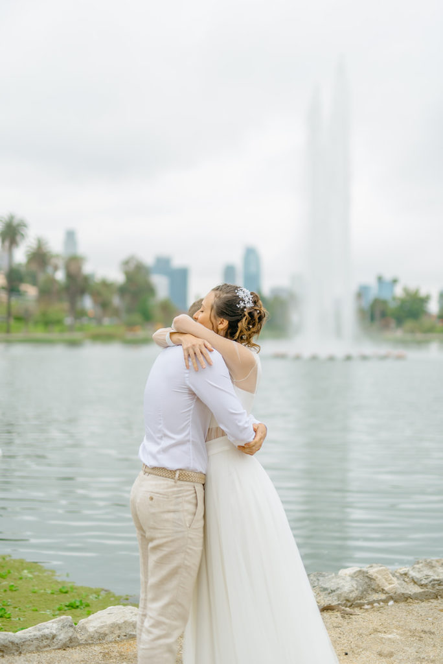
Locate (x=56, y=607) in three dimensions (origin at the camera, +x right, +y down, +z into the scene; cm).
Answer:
(-136, 226, 582)

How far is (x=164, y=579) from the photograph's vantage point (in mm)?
3301

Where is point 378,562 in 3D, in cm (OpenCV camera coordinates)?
(162, 237, 732)

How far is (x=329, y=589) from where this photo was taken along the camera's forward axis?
17.7 ft

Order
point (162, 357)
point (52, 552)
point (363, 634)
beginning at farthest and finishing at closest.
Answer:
point (52, 552) > point (363, 634) > point (162, 357)

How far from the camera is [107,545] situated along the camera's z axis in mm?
7793

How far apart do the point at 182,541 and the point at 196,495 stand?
217 mm

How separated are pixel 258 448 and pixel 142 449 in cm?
58

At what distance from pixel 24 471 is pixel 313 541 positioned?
5.47 meters

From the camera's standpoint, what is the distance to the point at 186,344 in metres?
3.27

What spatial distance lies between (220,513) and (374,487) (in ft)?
25.3

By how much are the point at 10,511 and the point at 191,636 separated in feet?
19.5

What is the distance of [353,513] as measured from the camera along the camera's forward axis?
9219mm

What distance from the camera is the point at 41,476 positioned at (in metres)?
11.1

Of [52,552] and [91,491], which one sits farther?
[91,491]

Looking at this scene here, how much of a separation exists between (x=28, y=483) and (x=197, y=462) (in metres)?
7.95

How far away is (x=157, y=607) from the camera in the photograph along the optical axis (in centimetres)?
330

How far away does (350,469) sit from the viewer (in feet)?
39.2

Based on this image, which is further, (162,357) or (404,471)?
(404,471)

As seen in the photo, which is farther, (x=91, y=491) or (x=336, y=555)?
(x=91, y=491)

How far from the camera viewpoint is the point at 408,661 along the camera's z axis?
4227 millimetres

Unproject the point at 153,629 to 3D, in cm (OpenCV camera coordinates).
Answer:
(-32, 139, 331)

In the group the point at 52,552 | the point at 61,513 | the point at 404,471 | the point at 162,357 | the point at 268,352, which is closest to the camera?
the point at 162,357
